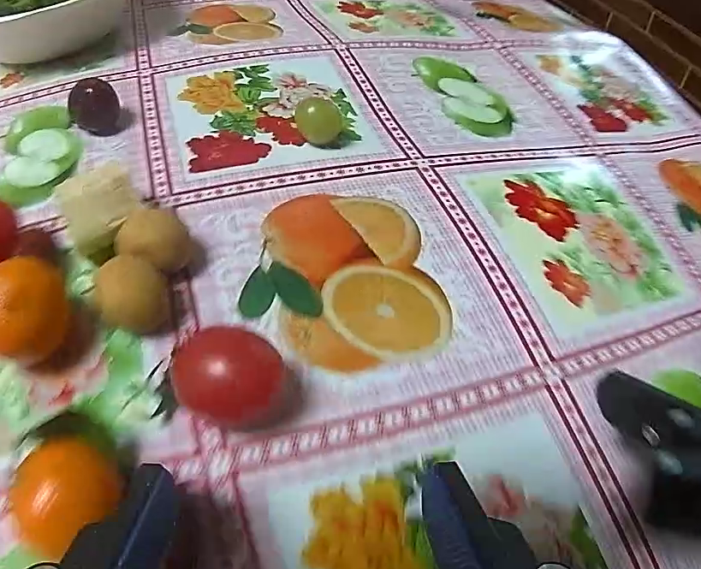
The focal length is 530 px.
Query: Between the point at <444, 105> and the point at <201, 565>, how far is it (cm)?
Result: 26.6
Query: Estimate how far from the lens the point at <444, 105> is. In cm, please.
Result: 29.5
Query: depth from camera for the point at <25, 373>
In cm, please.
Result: 15.6
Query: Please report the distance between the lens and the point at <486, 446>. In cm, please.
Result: 16.3
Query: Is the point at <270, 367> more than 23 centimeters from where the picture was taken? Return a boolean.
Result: false
